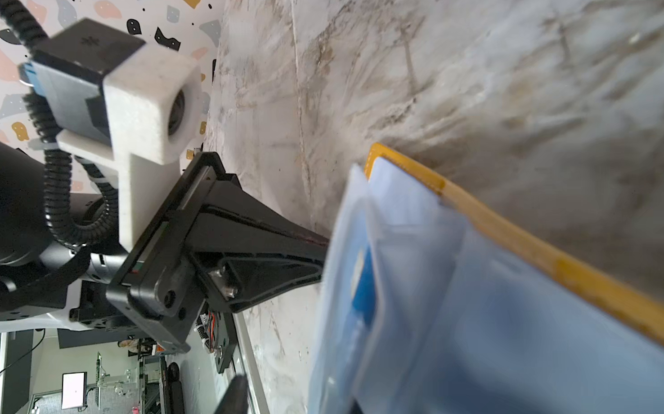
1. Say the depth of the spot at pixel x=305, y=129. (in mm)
Around 217 millimetres
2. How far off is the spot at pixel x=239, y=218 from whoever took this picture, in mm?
Around 153 millimetres
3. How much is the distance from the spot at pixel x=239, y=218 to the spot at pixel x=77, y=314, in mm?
Around 270 millimetres
